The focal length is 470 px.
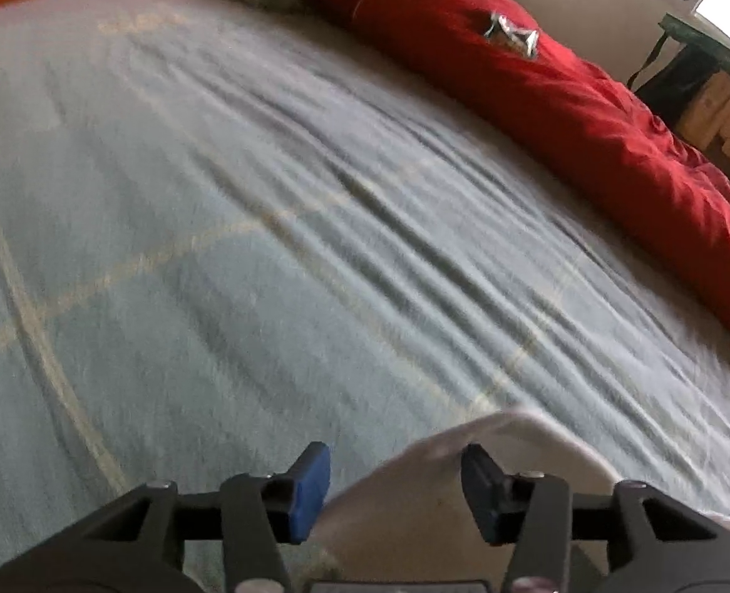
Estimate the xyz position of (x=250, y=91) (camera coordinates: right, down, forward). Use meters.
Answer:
(-0.102, -0.181, 0.376)

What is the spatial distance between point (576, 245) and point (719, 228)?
242 mm

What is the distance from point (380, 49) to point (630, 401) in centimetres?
55.4

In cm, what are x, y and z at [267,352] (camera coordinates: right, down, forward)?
(-4.4, 2.5, 20.7)

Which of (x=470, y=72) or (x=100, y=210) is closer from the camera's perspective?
(x=100, y=210)

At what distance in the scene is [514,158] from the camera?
0.50m

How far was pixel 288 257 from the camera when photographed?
254 millimetres

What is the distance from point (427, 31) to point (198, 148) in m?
0.42

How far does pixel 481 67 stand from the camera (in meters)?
0.54

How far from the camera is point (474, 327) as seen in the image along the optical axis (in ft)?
0.90

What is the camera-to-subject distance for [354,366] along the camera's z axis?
22.1 cm

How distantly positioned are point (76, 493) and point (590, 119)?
23.79 inches

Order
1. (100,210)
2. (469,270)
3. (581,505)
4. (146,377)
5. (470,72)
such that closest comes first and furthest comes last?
1. (581,505)
2. (146,377)
3. (100,210)
4. (469,270)
5. (470,72)

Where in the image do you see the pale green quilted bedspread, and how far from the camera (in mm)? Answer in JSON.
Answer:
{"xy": [214, 234], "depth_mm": 244}

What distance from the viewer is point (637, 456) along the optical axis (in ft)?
0.83

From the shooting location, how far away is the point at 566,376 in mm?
278

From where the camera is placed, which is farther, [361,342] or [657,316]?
[657,316]

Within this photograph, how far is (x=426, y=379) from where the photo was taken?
0.23 m

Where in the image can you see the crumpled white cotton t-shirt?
(502, 453)
